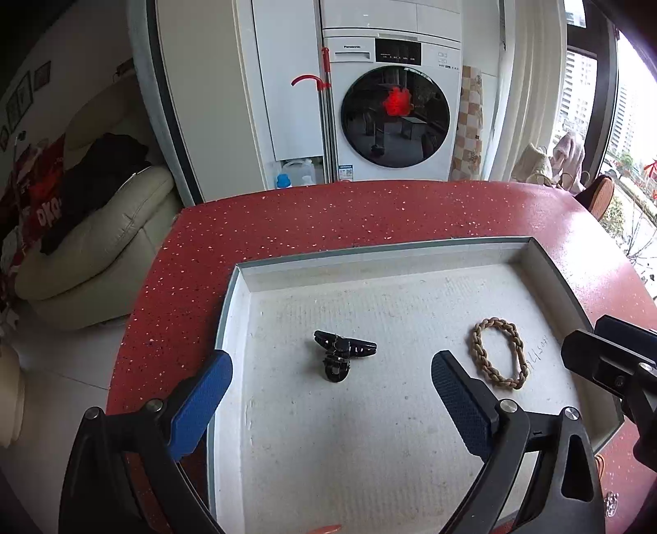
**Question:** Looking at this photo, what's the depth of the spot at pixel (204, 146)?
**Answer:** About 69.7 cm

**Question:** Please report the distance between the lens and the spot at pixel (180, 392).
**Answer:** About 7.4 cm

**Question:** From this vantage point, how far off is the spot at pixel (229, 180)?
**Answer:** About 80.9 cm

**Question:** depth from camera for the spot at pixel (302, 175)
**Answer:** About 111.0 cm

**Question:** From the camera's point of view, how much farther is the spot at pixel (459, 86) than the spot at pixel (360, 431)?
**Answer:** About 62.8 cm

